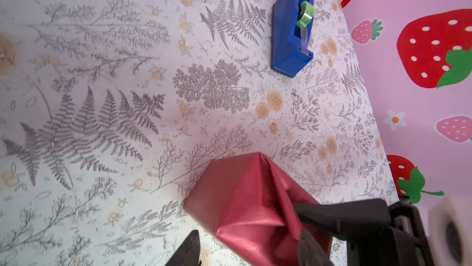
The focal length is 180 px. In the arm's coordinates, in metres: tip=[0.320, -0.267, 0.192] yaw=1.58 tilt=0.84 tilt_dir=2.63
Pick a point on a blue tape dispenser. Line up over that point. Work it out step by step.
Blue tape dispenser: pixel (292, 23)
Going straight down, the gripper lands at: (215, 222)
Error right in the picture ≈ 0.163 m
Error up in the picture ≈ 0.303 m
Picture right, in the arm's axes = (cos(yaw), sin(yaw)) = (cos(1.58), sin(1.58)) = (-0.009, 1.000)
Picture up, in the arm's axes = (-sin(yaw), cos(yaw)) = (-1.000, -0.009)
Move = error right × picture right + error up × picture up = 0.163 × (-0.009, 1.000) + 0.303 × (-1.000, -0.009) = (-0.304, 0.160) m
Goal = tip + move = (0.320, -0.267) + (-0.304, 0.160) = (0.016, -0.107) m
Length of the move = √((-0.304)² + 0.160²) = 0.344 m
Already lined up (within 0.02 m)? 0.344 ≥ 0.02, so no
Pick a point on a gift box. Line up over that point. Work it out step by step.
Gift box: pixel (244, 194)
Going straight down, the gripper lands at: (215, 222)
Error right in the picture ≈ 0.024 m
Error up in the picture ≈ 0.018 m
Picture right, in the arm's axes = (cos(yaw), sin(yaw)) = (cos(1.58), sin(1.58)) = (-0.009, 1.000)
Picture up, in the arm's axes = (-sin(yaw), cos(yaw)) = (-1.000, -0.009)
Move = error right × picture right + error up × picture up = 0.024 × (-0.009, 1.000) + 0.018 × (-1.000, -0.009) = (-0.018, 0.024) m
Goal = tip + move = (0.320, -0.267) + (-0.018, 0.024) = (0.302, -0.243) m
Length of the move = √((-0.018)² + 0.024²) = 0.030 m
Already lined up (within 0.02 m)? 0.030 ≥ 0.02, so no
